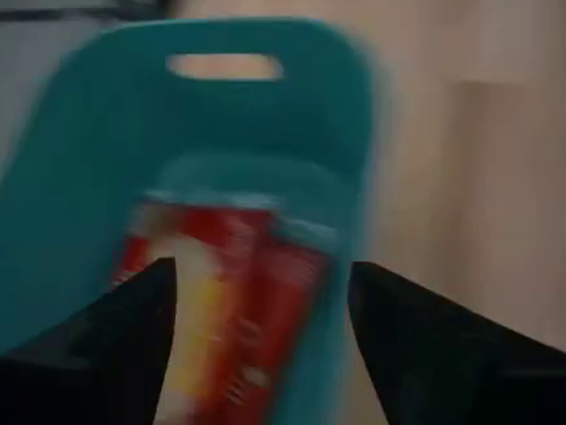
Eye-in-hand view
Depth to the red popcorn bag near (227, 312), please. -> 9.5 inches
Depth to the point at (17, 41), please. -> 66.8 inches
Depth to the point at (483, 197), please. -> 10.3 inches
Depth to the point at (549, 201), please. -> 10.0 inches
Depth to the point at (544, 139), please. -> 10.5 inches
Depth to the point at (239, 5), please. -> 14.1 inches
